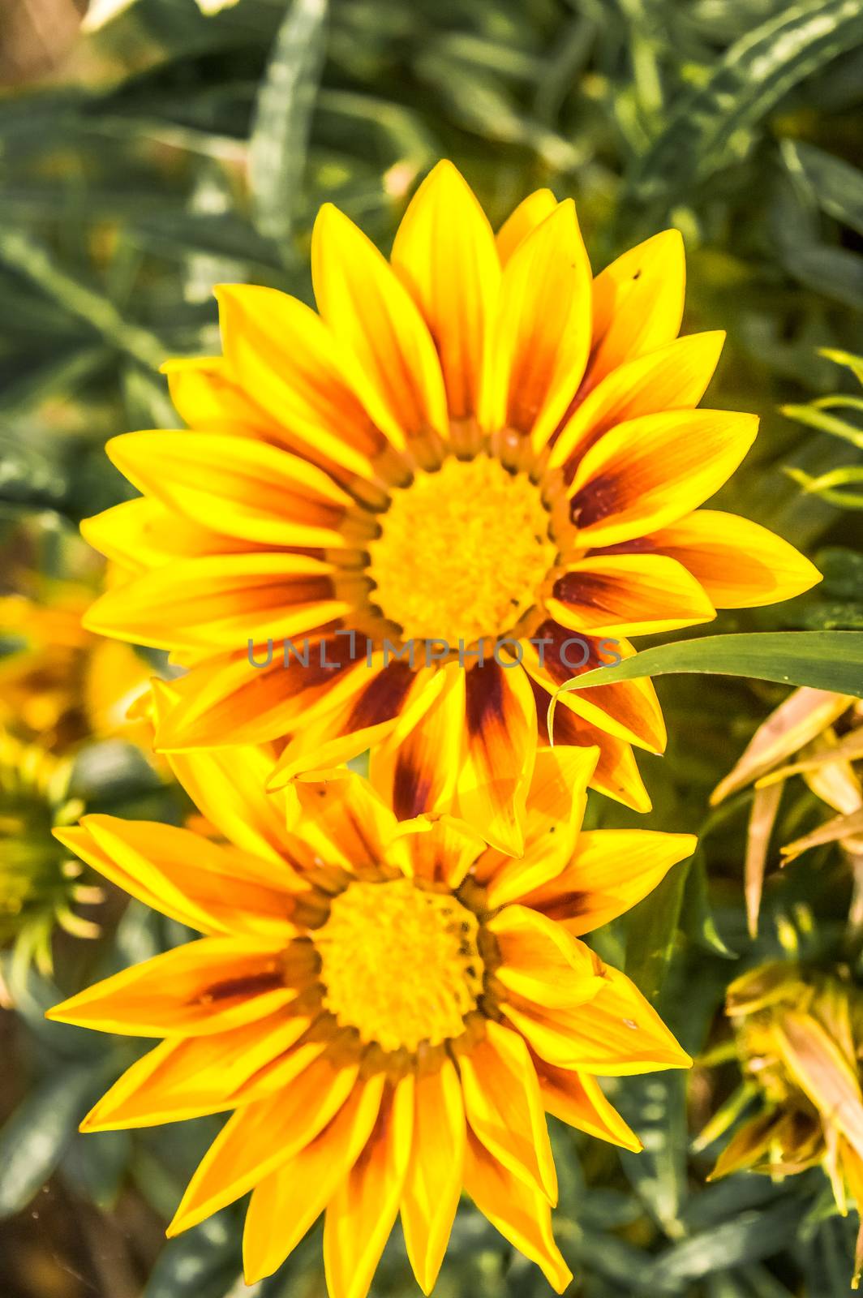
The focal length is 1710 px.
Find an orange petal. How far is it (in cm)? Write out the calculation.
Position in the image: (220, 601)
Endpoints: (84, 616), (349, 603)
Apparent size = sqrt((349 - 84)^2 + (616 - 603)^2) = 265 px
Actual size ≈ 2.9 cm
Distance from the camera = focal length * actual size / apparent size = 1710 * 2.9 / 265 = 18.7 cm
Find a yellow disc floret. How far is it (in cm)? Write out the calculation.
Position in the image: (461, 553)
Endpoints: (399, 626), (525, 475)
Apparent size = sqrt((525 - 399)^2 + (626 - 475)^2) = 197 px
Actual size ≈ 2.2 cm
Distance from the camera = focal length * actual size / apparent size = 1710 * 2.2 / 197 = 19.1 cm
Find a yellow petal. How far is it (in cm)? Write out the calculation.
Position in the image: (452, 277)
Endpoints: (439, 162), (467, 414)
Apparent size = sqrt((467 - 439)^2 + (414 - 162)^2) = 254 px
Actual size ≈ 2.7 cm
Distance from the camera = focal length * actual size / apparent size = 1710 * 2.7 / 254 = 18.2 cm
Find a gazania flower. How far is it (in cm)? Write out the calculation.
Position in the image: (439, 505)
Endpoints: (179, 661), (719, 344)
Apparent size = sqrt((719 - 179)^2 + (661 - 344)^2) = 626 px
Actual size ≈ 6.7 cm
Distance from the camera = focal length * actual size / apparent size = 1710 * 6.7 / 626 = 18.3 cm
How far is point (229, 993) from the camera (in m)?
0.192
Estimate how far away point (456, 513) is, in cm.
19.5
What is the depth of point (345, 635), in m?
0.198
